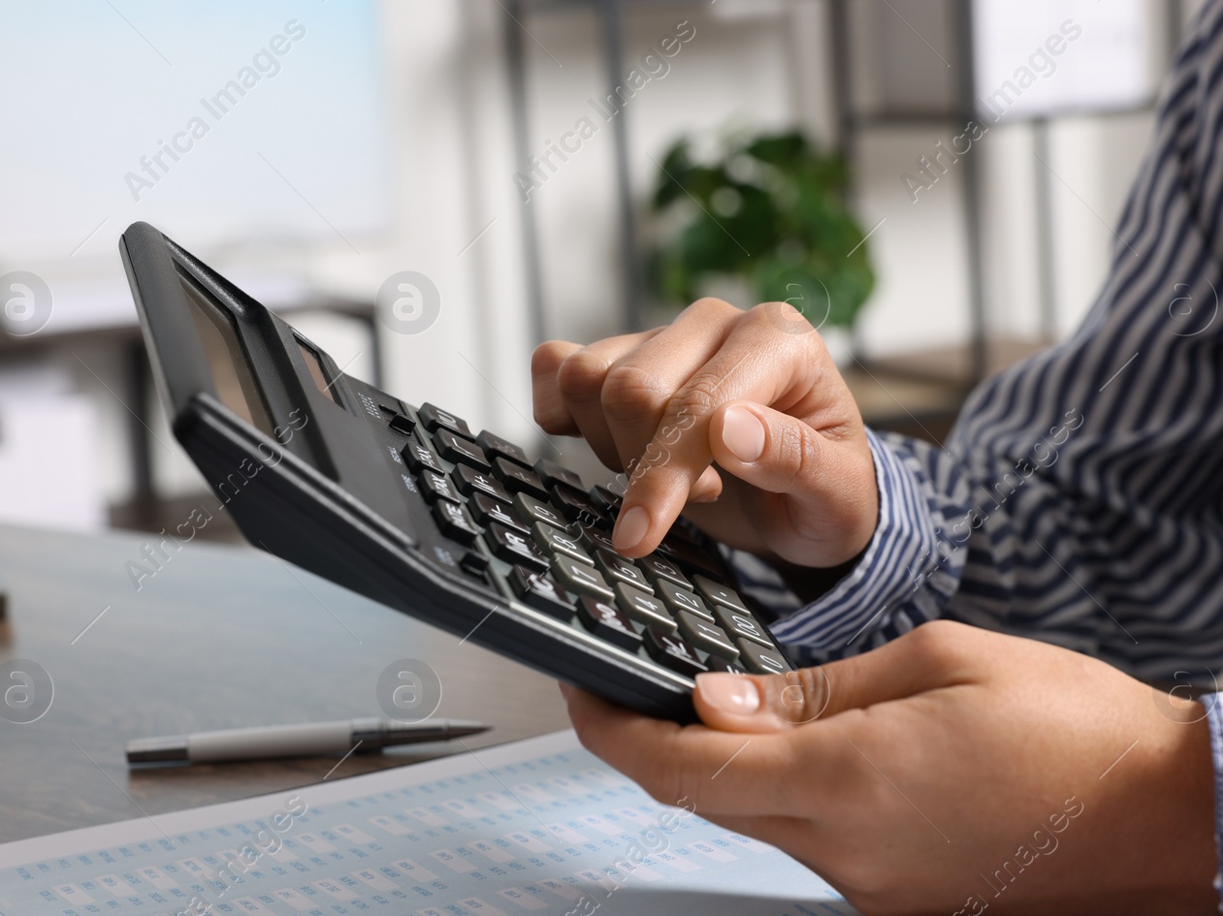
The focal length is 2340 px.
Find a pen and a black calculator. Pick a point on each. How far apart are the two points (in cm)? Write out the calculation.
Pen: pixel (295, 740), depth ≈ 75.9 cm
Black calculator: pixel (432, 502), depth ≈ 61.2 cm
Offset in the image plane ≈ 9.5 cm
Depth offset = 75.9 - 61.2 = 14.7 cm
Total distance = √(offset in the image plane² + depth offset²) = √(9.5² + 14.7²) = 17.5 cm
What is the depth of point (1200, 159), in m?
0.93
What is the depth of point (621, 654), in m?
0.58
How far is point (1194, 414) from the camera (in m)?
0.92
